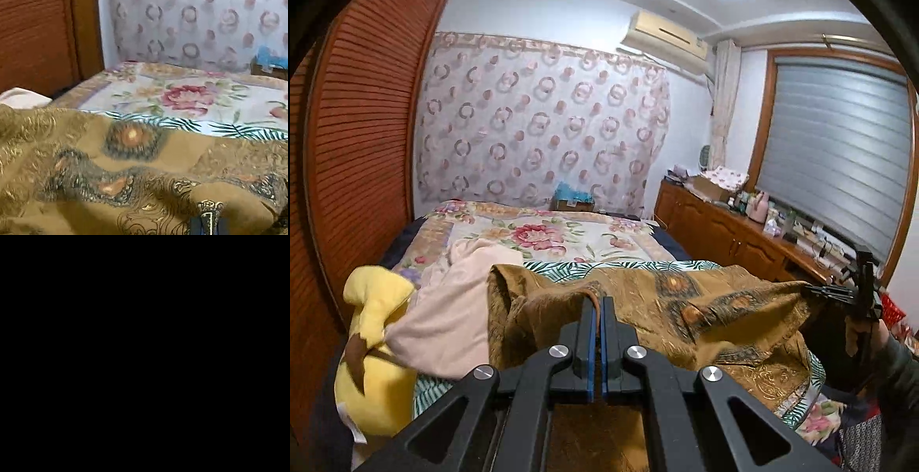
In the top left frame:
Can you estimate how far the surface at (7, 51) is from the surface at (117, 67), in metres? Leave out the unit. 0.72
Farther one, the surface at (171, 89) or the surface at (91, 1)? surface at (91, 1)
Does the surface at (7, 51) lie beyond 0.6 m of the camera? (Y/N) Y
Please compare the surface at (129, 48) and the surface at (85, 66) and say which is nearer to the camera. surface at (85, 66)
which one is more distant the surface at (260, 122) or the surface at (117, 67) surface at (117, 67)
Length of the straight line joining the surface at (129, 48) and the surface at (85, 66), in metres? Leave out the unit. 0.82
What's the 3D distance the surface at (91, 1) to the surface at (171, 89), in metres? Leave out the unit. 1.27
